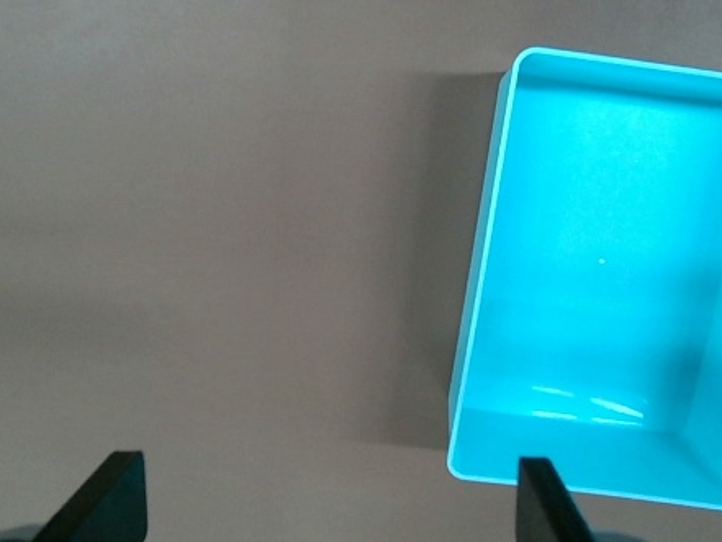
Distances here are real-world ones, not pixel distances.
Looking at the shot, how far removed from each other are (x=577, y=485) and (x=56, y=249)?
0.472 metres

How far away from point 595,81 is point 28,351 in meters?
0.540

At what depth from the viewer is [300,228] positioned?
546 millimetres

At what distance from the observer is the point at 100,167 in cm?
53.9

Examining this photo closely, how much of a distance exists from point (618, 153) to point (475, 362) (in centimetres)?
21.8

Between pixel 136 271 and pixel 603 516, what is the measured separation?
0.489 metres

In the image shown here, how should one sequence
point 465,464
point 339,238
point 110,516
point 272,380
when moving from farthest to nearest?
point 272,380, point 339,238, point 465,464, point 110,516

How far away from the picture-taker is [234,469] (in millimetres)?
608

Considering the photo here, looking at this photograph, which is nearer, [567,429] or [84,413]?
[567,429]

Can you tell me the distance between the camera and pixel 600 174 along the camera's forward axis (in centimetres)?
52.0

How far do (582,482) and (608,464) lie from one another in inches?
1.56

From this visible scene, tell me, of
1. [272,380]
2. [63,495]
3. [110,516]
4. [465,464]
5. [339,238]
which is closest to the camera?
[110,516]

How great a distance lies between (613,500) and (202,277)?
434 mm

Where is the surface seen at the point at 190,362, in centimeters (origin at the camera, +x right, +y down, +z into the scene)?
(-15.4, 8.2, 58.2)

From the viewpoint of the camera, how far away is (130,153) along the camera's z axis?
0.535 metres

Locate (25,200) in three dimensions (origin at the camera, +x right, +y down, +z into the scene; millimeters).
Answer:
(-289, -61, 548)

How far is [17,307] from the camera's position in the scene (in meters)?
0.574

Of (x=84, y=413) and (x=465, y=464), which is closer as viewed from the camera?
(x=465, y=464)

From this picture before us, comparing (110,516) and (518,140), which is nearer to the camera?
(110,516)

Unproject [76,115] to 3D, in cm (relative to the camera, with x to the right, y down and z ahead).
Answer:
(-23.8, -13.0, 52.8)

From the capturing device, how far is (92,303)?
0.571 meters

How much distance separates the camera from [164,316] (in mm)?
571

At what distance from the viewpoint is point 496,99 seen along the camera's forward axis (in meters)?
0.512
